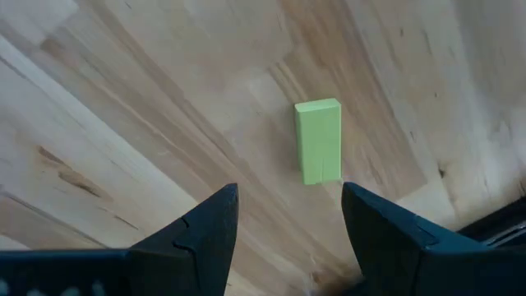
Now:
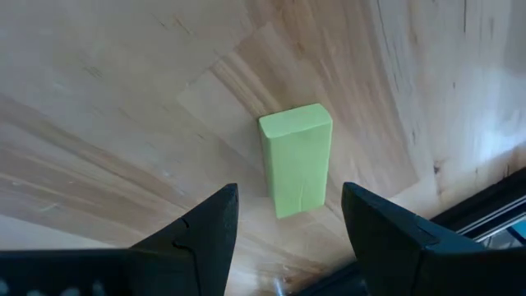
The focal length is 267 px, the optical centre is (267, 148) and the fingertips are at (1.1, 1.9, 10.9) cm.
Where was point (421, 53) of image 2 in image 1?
[402, 68]
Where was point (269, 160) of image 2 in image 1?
[299, 130]
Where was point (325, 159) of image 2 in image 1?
[337, 137]
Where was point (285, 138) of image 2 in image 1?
[310, 114]
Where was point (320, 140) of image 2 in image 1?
[333, 119]
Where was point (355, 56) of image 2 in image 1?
[356, 68]
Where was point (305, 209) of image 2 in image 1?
[325, 179]
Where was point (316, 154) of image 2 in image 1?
[331, 129]
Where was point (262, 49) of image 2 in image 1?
[298, 60]
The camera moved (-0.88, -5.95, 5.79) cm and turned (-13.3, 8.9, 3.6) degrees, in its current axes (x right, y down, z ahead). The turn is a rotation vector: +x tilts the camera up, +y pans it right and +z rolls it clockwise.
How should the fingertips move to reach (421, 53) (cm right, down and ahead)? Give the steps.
Match in image 1: (402, 68)
Lens distortion: small
With the camera's turn undone = (402, 68) rotated by (13.3, -8.9, -3.6) degrees = (357, -6)
Shift in x = 357 - 421 = -64 px
Pixels from centre = 357 - 267 = 90 px
Depth = (focal length · move right - pixels from centre · move ahead) / shift = (267 · (-0.88) - 90 · 5.79) / (-64) = (-234.96 - 521.1) / (-64) = -756.06 / (-64) = 11.8 cm
Right of the camera = (x - centre x) · depth / focal length = (421 - 267) · 11.8 / 267 = 6.8 cm
Down from the camera = (y - centre y) · depth / focal length = (53 - 148) · 11.8 / 267 = -4.2 cm
Offset = (right, down, depth) - fingertips = (6.8, -4.2, 11.8) - (1.1, 1.9, 10.9) = (5.7, -6.1, 0.9) cm
Between the fingers? no
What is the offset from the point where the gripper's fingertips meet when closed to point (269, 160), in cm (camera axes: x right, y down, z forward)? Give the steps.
Match in image 1: (299, 130)
Lens distortion: small
With the camera's turn undone = (299, 130) rotated by (13.3, -8.9, -3.6) degrees = (254, 65)
Shift in y = 65 - 160 = -95 px
Pixels from centre = 65 - 148 = -83 px
Depth = (focal length · move down - pixels from centre · move ahead) / shift = (267 · (-5.95) - (-83) · 5.79) / (-95) = (-1588.65 - (-480.57)) / (-95) = -1108.08 / (-95) = 11.7 cm
Right of the camera = (x - centre x) · depth / focal length = (269 - 267) · 11.7 / 267 = 0.1 cm
Down from the camera = (y - centre y) · depth / focal length = (160 - 148) · 11.7 / 267 = 0.5 cm
Offset = (right, down, depth) - fingertips = (0.1, 0.5, 11.7) - (1.1, 1.9, 10.9) = (-1.0, -1.4, 0.8) cm
Between the fingers? maybe
